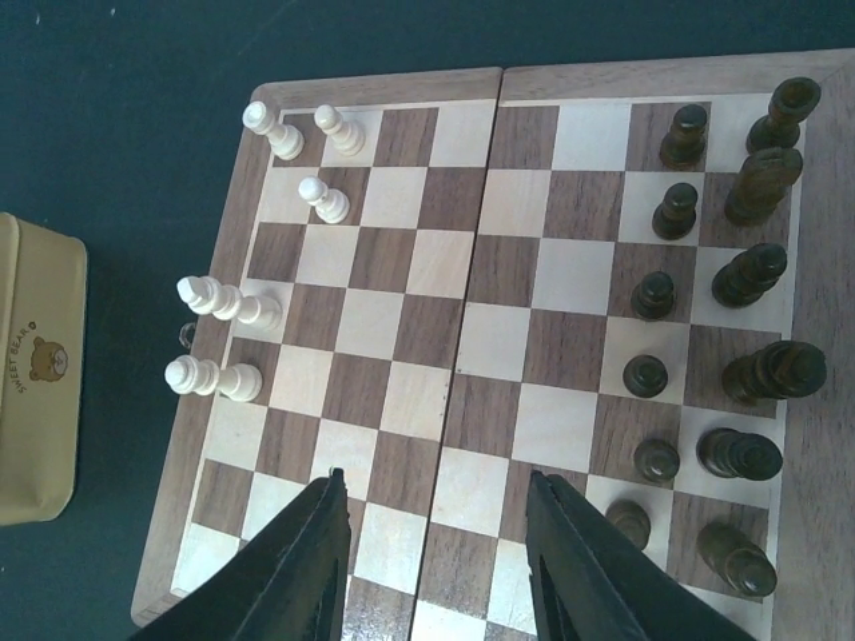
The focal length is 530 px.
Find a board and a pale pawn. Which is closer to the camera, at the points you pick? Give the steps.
Board: at (456, 341), depth: about 22.2 cm
Pale pawn: at (286, 139), depth: about 26.2 cm
Compare the depths: 22.2 < 26.2
Closer to the camera: board
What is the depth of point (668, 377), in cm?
19.3
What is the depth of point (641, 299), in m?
0.183
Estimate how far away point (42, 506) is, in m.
0.294
